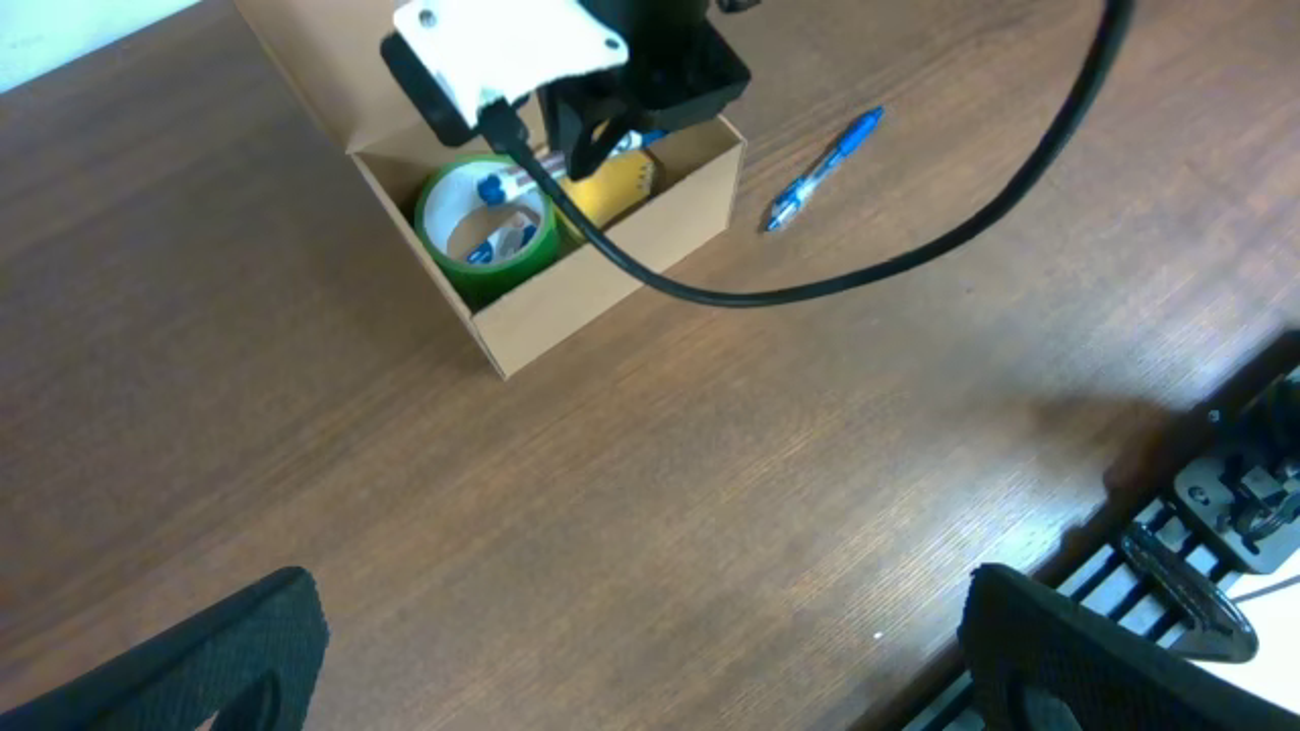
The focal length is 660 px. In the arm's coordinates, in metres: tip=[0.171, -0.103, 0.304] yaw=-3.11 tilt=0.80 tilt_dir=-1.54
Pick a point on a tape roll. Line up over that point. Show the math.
Tape roll: pixel (449, 204)
Where the gripper would land: (646, 602)
Gap right in the picture: about -0.137 m
Gap up in the picture: about 0.257 m
Picture right, in the arm's axes = (cos(yaw), sin(yaw)) = (cos(-3.11), sin(-3.11)) = (-1.000, -0.032)
Picture up, in the arm's axes = (-sin(yaw), cos(yaw)) = (0.032, -1.000)
Move = gap right * picture right + gap up * picture up = -0.137 * (-1.000, -0.032) + 0.257 * (0.032, -1.000) = (0.145, -0.253) m
Goal = tip + move = (0.171, -0.103) + (0.145, -0.253) = (0.316, -0.356) m
Length of the move = sqrt(0.145^2 + (-0.253)^2) = 0.292 m
Lined up before the move (within 0.02 m)? 0.292 >= 0.02, so no
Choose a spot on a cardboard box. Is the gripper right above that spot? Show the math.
Cardboard box: pixel (321, 33)
Where the gripper would land: (646, 602)
Gap right in the picture: about -0.193 m
Gap up in the picture: about 0.314 m
Picture right, in the arm's axes = (cos(yaw), sin(yaw)) = (cos(-3.11), sin(-3.11)) = (-1.000, -0.032)
Picture up, in the arm's axes = (-sin(yaw), cos(yaw)) = (0.032, -1.000)
Move = gap right * picture right + gap up * picture up = -0.193 * (-1.000, -0.032) + 0.314 * (0.032, -1.000) = (0.203, -0.308) m
Goal = tip + move = (0.171, -0.103) + (0.203, -0.308) = (0.374, -0.411) m
Length of the move = sqrt(0.203^2 + (-0.308)^2) = 0.369 m
Lined up (within 0.02 m)? 0.369 >= 0.02, so no
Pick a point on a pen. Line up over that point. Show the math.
Pen: pixel (793, 200)
Where the gripper would land: (646, 602)
Gap right in the picture: about 0.104 m
Gap up in the picture: about 0.275 m
Picture right, in the arm's axes = (cos(yaw), sin(yaw)) = (cos(-3.11), sin(-3.11)) = (-1.000, -0.032)
Picture up, in the arm's axes = (-sin(yaw), cos(yaw)) = (0.032, -1.000)
Move = gap right * picture right + gap up * picture up = 0.104 * (-1.000, -0.032) + 0.275 * (0.032, -1.000) = (-0.095, -0.278) m
Goal = tip + move = (0.171, -0.103) + (-0.095, -0.278) = (0.076, -0.381) m
Length of the move = sqrt((-0.095)^2 + (-0.278)^2) = 0.294 m
Lined up before the move (within 0.02 m)? 0.294 >= 0.02, so no
